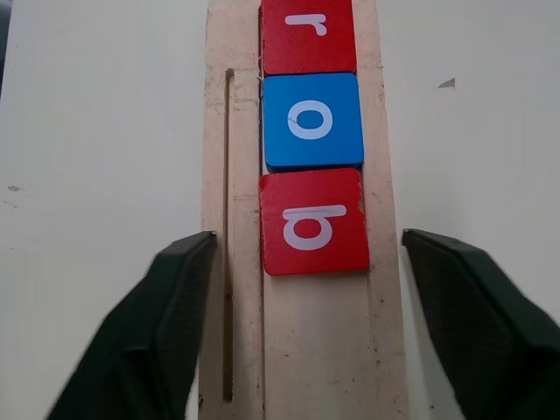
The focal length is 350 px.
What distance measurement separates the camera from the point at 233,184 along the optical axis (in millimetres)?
106

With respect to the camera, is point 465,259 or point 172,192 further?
point 172,192

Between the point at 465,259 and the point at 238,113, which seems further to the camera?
the point at 238,113

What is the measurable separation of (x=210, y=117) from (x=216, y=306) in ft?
0.19

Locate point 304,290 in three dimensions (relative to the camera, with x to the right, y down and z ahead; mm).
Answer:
(8, 23, 98)

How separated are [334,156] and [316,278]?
3.6 centimetres

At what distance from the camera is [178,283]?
7.0 cm

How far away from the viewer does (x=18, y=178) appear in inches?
4.86

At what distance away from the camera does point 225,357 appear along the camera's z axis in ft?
0.31

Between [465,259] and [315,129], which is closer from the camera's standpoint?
[465,259]

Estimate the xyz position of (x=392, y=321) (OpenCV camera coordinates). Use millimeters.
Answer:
(33, 31, 95)

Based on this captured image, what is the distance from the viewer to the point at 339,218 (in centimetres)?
9.6

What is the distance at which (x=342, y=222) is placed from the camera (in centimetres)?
9.6

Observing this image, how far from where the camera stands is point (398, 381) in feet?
0.30

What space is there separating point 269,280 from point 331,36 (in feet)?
0.26

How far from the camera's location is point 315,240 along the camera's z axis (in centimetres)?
9.5

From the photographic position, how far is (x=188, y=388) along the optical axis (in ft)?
0.25

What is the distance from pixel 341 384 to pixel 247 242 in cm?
4.7

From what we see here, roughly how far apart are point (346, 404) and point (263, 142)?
7.8 cm

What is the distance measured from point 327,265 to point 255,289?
0.02 m

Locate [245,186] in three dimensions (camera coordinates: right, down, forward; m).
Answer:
(-0.009, -0.007, 0.106)
